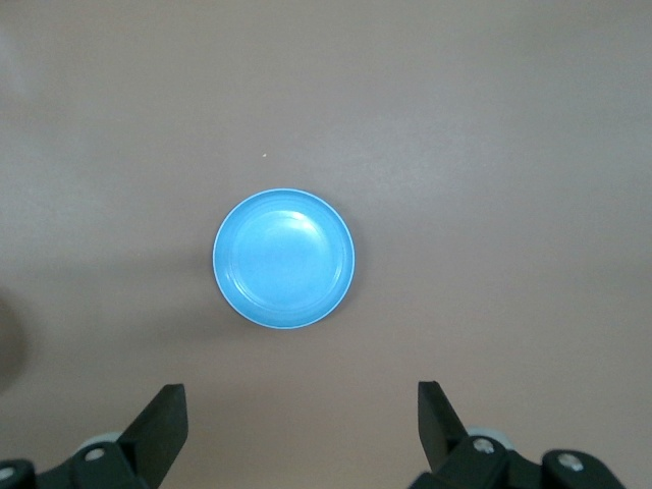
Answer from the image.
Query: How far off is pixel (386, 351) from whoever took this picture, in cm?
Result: That's 59 cm.
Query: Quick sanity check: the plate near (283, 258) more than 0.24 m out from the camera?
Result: Yes.
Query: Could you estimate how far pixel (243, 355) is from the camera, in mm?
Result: Around 583 mm.
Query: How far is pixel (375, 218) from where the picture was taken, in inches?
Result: I'd estimate 22 in.
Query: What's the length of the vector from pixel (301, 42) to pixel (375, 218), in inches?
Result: Best guess: 10 in.
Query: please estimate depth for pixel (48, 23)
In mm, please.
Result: Pixel (48, 23) sits about 534 mm away.
